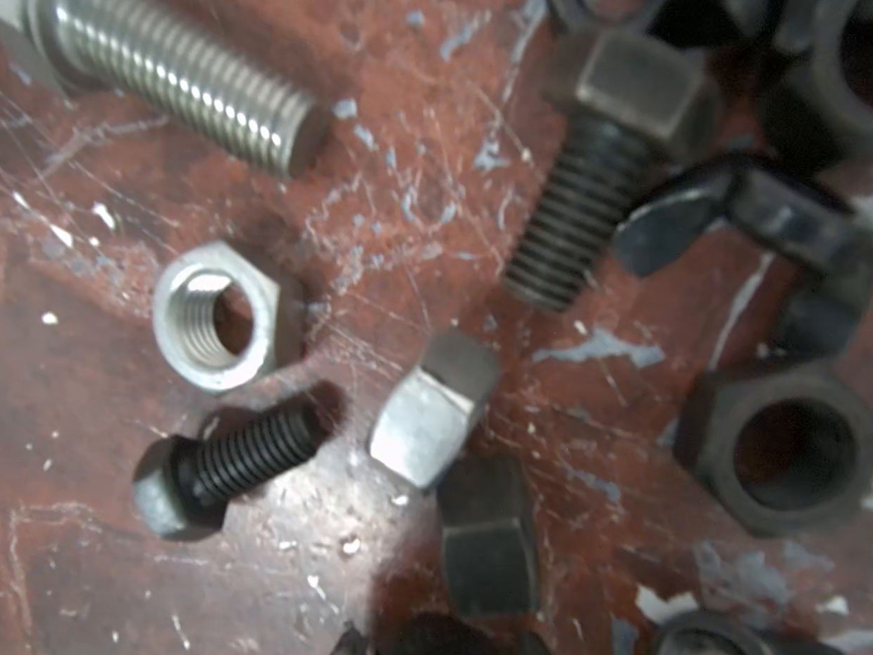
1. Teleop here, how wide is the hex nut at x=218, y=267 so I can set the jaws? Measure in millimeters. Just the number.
27
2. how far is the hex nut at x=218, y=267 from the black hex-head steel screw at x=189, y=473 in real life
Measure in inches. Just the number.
1.4
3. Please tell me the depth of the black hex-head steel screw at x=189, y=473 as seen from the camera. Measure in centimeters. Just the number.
8.8
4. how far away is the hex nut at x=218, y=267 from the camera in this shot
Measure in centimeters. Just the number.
8.1
